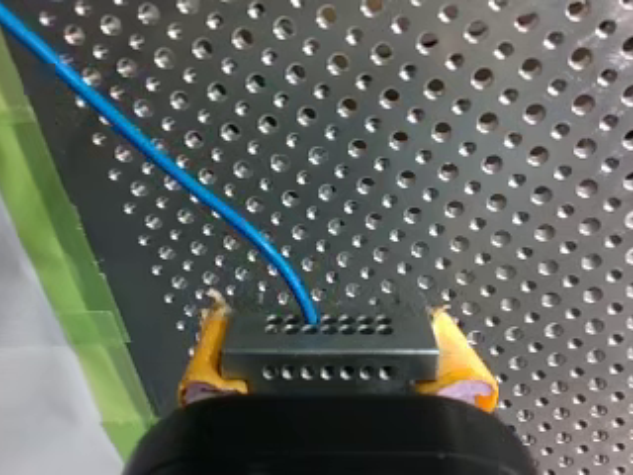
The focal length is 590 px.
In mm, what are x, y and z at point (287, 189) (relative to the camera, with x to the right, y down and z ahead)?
(-15, -25, 304)

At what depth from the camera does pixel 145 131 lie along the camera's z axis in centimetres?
30.4

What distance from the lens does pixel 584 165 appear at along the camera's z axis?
0.273 metres

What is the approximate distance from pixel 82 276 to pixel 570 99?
0.918ft

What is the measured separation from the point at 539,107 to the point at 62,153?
23.9 cm

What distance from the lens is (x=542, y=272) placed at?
0.995ft

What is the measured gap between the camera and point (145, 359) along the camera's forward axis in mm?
380

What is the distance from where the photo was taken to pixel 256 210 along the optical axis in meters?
0.314

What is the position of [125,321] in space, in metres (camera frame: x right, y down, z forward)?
(-0.118, 0.052, 0.367)

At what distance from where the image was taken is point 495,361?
0.334m

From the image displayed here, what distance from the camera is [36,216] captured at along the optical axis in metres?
0.341

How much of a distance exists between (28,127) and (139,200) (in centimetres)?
6.6

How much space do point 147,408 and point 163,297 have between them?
9.7 cm

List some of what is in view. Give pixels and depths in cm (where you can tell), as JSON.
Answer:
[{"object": "connector", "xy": [333, 363], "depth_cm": 11.2}, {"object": "blue cable", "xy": [151, 151]}]

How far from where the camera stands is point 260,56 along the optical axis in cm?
27.5

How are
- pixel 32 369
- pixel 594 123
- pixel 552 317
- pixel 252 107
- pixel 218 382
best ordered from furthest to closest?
1. pixel 32 369
2. pixel 552 317
3. pixel 252 107
4. pixel 594 123
5. pixel 218 382

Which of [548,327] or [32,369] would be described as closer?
[548,327]

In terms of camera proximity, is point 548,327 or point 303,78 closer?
point 303,78
